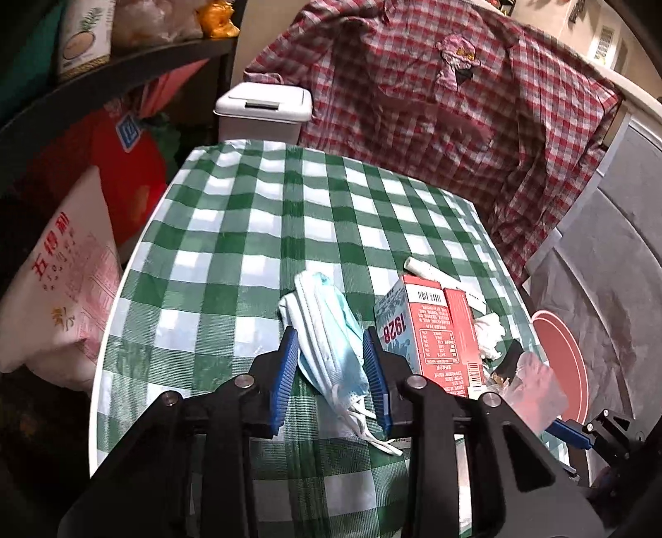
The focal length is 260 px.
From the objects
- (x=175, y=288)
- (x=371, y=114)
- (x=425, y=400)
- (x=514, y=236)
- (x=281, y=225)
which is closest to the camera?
(x=425, y=400)

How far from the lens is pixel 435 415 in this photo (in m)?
0.060

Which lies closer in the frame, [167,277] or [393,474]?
[393,474]

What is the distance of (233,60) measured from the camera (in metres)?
0.452

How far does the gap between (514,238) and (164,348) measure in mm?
718

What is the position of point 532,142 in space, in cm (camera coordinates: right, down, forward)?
(44.7, -28.3, 38.0)

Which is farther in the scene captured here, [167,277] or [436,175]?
[436,175]

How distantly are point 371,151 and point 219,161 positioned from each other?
0.507 meters

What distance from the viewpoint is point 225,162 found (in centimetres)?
28.2

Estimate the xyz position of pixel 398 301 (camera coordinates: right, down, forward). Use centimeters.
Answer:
(4.8, 2.3, 17.7)

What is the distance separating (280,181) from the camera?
287mm

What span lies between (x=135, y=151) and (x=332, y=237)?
0.357 metres

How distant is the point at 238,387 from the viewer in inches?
2.82

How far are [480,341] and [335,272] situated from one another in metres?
0.154

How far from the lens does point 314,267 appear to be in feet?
0.728

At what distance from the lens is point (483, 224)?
60.1 centimetres

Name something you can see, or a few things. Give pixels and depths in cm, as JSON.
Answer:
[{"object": "flat white strip", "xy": [430, 270], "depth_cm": 25.3}, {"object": "white lidded bin", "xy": [262, 110], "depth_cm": 38.9}, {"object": "crumpled blue face mask", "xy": [326, 331], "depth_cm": 15.7}, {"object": "bench", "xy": [264, 215], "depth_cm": 24.4}, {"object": "hanging plaid shirt", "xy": [435, 99], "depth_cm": 48.5}]

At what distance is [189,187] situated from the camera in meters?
0.236
